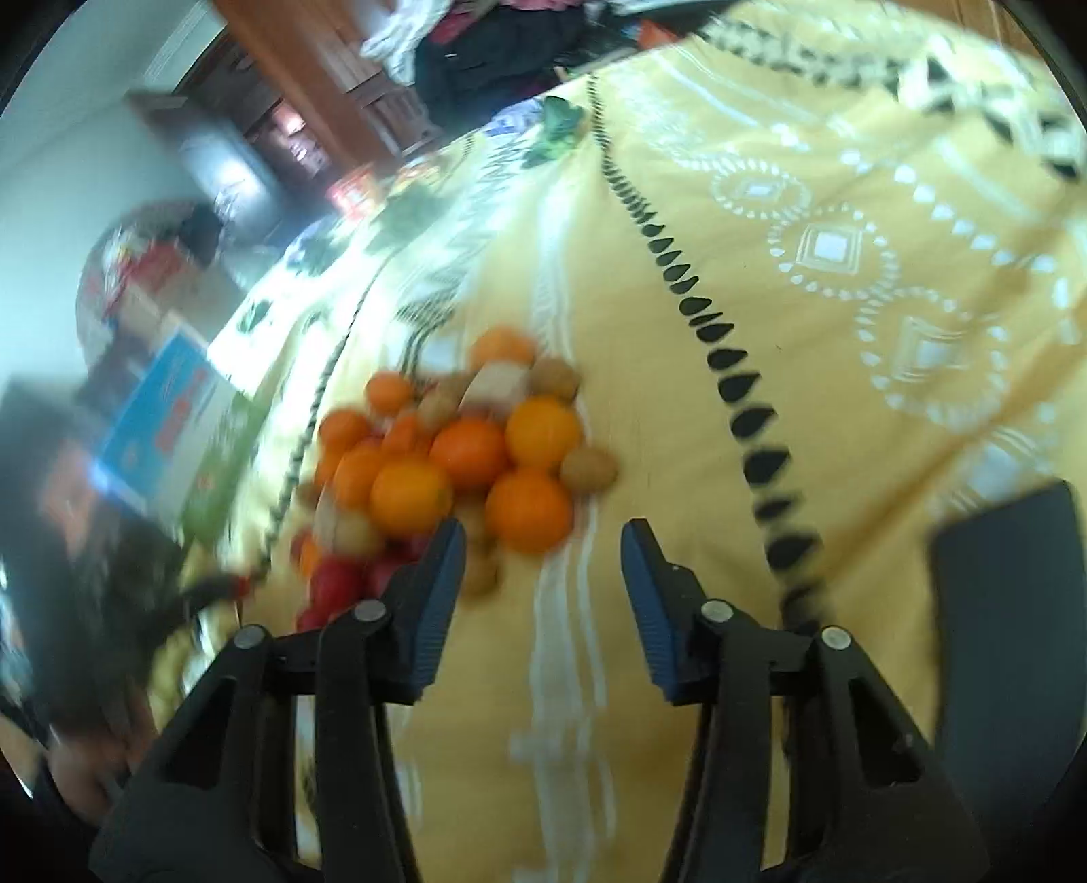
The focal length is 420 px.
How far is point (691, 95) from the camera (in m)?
0.438
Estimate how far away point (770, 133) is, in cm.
26.1
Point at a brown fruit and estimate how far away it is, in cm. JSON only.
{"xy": [590, 470], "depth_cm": 16.5}
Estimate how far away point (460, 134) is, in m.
1.137
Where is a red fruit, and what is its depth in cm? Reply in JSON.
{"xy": [337, 583], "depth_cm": 17.1}
